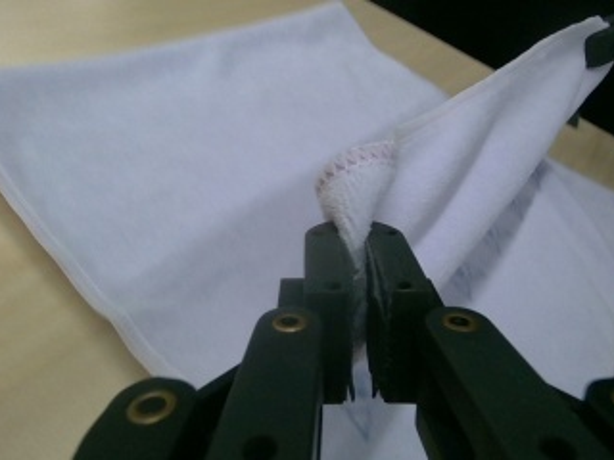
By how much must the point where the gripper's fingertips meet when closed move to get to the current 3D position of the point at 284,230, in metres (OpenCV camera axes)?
(-0.024, -0.007, 0.129)

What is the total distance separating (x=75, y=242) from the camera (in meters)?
0.203

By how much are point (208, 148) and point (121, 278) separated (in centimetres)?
11.2

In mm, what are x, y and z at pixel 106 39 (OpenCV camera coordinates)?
(-160, -153, 333)

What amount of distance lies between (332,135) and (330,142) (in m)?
0.010

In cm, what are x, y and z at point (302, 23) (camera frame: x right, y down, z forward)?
(-0.5, -22.0, 44.3)

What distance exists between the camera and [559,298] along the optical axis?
0.867ft

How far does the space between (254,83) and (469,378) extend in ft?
1.075

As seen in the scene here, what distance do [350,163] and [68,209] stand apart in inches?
6.32

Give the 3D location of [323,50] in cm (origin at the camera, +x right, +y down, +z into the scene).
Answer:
(1.6, -18.1, 41.8)

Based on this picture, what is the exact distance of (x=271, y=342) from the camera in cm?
6.6

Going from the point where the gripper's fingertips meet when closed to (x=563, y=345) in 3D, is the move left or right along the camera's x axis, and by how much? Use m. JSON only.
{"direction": "right", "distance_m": 0.139}

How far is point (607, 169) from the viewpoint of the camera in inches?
15.77

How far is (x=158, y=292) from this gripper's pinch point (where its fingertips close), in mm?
118

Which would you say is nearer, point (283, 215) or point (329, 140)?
point (283, 215)

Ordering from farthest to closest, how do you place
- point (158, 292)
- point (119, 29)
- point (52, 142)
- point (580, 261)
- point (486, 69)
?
point (486, 69) > point (119, 29) > point (580, 261) > point (52, 142) > point (158, 292)

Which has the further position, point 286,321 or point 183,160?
point 183,160

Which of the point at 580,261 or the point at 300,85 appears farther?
the point at 300,85

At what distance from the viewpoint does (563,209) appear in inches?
12.87

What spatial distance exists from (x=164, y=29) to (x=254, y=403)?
0.389m

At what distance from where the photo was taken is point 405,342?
0.075 metres

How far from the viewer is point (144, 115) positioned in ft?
0.918

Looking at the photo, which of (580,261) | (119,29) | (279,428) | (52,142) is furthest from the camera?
(119,29)

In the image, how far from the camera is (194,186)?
0.248m

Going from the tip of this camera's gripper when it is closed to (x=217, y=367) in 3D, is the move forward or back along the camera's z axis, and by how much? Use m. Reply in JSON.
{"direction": "forward", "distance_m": 0.066}

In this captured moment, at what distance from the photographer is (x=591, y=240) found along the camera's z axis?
31.2 cm

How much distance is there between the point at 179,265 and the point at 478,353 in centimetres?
17.3
